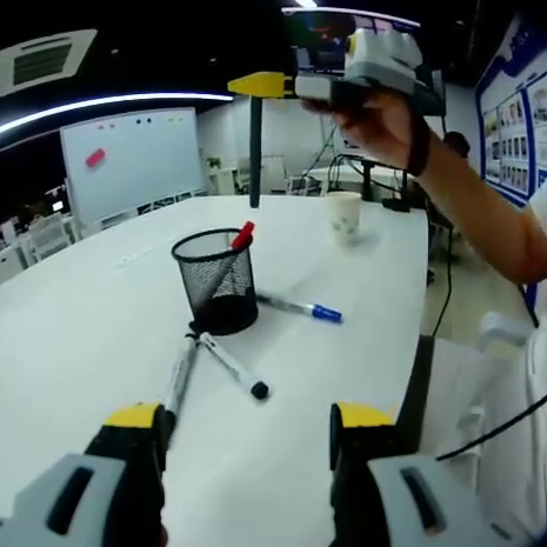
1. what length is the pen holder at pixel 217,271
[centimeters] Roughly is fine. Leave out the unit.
13
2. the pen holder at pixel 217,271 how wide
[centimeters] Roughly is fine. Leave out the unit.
7
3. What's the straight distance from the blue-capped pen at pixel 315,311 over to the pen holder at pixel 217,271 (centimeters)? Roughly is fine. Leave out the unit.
12
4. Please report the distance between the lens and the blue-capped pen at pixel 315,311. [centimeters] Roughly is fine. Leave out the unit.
27
